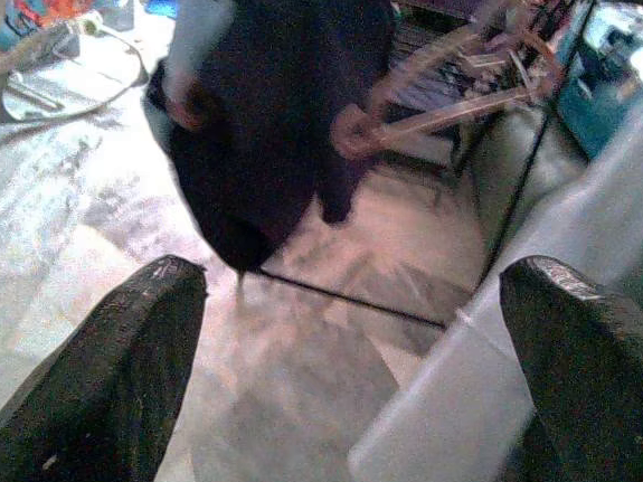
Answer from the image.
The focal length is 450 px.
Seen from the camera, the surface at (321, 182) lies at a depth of 44 centimeters.
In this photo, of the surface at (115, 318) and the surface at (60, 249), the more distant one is the surface at (60, 249).
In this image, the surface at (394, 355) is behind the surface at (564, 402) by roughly 95 centimeters.
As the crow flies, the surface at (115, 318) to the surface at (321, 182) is 38 centimeters.
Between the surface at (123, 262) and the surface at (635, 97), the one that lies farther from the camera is the surface at (123, 262).
